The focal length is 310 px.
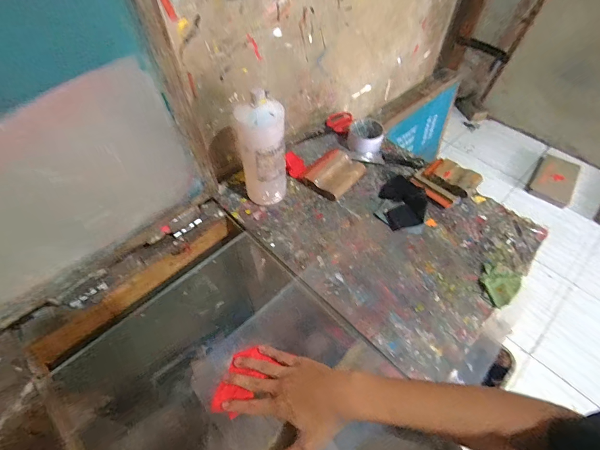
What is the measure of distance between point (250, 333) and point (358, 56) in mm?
712

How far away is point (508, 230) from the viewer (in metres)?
0.620

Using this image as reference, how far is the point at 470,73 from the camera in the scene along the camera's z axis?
5.792 ft

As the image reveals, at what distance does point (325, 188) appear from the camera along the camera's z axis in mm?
671

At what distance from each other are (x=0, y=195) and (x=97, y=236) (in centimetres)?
13.1

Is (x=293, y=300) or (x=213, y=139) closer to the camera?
(x=293, y=300)

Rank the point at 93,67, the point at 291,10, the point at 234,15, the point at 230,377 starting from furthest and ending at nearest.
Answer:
the point at 291,10, the point at 234,15, the point at 230,377, the point at 93,67

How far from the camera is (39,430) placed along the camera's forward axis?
0.429m

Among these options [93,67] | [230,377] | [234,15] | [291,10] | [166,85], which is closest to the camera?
[93,67]

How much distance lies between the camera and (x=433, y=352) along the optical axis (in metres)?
0.487

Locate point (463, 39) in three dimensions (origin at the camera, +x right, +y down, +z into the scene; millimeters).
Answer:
(879, -998, 1674)

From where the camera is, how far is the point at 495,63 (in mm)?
1661

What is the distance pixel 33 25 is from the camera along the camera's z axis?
28.5 cm

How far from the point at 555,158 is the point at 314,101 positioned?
149.6 centimetres

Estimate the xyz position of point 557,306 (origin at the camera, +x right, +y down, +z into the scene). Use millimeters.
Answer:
(1003, 319, 1210)

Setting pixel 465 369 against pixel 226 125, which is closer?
pixel 226 125

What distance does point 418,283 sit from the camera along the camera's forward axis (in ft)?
1.822

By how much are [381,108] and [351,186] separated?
467mm

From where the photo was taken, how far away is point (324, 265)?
0.576 m

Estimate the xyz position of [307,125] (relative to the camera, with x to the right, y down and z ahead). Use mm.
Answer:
(19, -258, 807)

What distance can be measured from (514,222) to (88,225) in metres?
0.781

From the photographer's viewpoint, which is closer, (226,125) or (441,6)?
(226,125)

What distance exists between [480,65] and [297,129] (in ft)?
4.705
